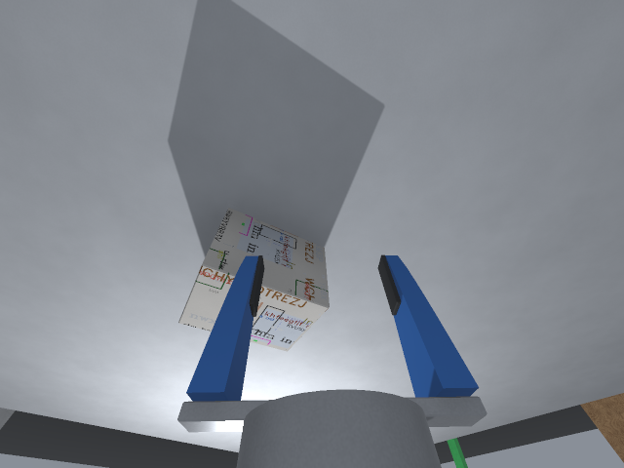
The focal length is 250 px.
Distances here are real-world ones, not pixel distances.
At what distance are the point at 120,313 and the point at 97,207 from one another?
0.488ft

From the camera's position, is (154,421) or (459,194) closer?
(459,194)

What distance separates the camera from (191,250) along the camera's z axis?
0.236m

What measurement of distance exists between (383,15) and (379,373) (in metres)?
0.428

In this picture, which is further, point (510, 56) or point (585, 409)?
point (585, 409)

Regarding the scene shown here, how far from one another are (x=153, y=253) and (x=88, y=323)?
0.526ft

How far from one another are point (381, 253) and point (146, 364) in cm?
36.8

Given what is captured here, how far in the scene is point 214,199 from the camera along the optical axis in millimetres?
204

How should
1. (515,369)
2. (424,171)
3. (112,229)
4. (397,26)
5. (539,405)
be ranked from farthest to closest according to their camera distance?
(539,405)
(515,369)
(112,229)
(424,171)
(397,26)

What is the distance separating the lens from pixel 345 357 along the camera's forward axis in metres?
0.361

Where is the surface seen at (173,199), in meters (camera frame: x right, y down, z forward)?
(-0.111, -0.028, 0.203)

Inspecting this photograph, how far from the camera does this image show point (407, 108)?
16.6 cm

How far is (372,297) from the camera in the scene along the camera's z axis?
28.2cm

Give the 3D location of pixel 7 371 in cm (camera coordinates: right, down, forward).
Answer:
(-44.6, 20.2, 37.2)

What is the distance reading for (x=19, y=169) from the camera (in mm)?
186

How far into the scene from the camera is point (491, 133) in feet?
0.577

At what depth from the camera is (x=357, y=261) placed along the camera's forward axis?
0.248 m
